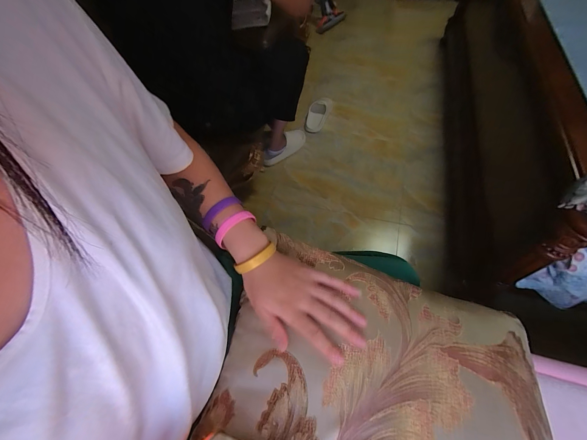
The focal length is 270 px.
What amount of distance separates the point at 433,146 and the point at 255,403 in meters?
1.535

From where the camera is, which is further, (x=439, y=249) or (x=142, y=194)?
(x=439, y=249)

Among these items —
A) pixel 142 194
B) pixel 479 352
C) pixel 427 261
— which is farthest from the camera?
pixel 427 261

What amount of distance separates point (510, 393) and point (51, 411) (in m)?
0.440

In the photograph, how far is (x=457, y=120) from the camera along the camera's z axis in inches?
59.88

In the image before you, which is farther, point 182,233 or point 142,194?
point 182,233

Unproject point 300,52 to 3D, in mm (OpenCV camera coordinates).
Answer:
(28, -717, 1158)

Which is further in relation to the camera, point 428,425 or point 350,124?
point 350,124

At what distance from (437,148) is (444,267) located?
2.534ft

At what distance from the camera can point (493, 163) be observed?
135.7 centimetres

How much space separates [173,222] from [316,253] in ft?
0.697

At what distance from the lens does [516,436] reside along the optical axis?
29.6 cm

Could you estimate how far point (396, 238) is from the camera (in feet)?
3.718

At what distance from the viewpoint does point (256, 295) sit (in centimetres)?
32.9

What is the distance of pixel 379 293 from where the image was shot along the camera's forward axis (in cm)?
35.7

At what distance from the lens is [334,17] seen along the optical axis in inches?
79.96

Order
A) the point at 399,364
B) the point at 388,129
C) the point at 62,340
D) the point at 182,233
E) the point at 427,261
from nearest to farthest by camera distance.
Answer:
1. the point at 62,340
2. the point at 182,233
3. the point at 399,364
4. the point at 427,261
5. the point at 388,129

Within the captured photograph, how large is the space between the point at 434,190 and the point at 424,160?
0.680 feet

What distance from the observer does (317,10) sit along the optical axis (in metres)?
2.060

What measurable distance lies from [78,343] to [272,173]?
1.221 metres

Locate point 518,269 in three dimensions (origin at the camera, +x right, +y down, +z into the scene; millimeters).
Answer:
(545, 121, 657)

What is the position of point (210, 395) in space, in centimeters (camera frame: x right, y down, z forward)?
(-9.3, 19.9, 30.6)

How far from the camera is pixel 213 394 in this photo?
0.306m
